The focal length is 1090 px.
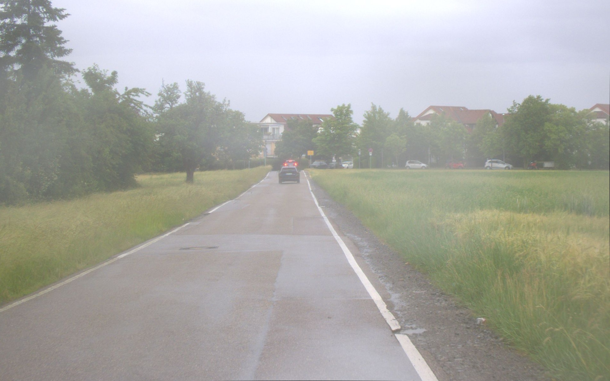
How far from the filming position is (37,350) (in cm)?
951

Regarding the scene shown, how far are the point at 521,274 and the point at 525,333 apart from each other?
2314 mm

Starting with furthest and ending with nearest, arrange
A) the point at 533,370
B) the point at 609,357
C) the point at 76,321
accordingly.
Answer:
the point at 76,321 > the point at 533,370 > the point at 609,357

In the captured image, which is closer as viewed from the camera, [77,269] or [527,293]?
[527,293]

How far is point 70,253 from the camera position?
1872 cm

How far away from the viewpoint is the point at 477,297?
11.7 meters

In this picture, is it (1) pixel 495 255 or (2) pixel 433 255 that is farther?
(2) pixel 433 255

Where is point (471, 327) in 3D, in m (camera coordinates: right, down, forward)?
(1.60, 1.33, 10.30)

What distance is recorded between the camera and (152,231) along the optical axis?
27.4m

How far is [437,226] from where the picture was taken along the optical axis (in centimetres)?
1843

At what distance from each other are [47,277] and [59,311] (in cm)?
473

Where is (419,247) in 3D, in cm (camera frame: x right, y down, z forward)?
(191, 100, 1793)

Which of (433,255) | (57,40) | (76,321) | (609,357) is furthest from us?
(57,40)

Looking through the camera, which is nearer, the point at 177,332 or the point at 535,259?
the point at 177,332

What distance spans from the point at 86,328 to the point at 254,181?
6207cm

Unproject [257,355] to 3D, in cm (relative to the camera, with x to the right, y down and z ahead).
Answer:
(-37, 139, 898)

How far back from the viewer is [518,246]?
11.9 metres

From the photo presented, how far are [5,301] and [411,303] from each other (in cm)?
541

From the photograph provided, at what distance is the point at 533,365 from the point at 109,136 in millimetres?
61469

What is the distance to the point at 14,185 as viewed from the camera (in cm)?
4876

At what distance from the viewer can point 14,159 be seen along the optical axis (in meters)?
49.0

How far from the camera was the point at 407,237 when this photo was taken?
20.9 metres

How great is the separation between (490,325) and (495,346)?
1.08 m
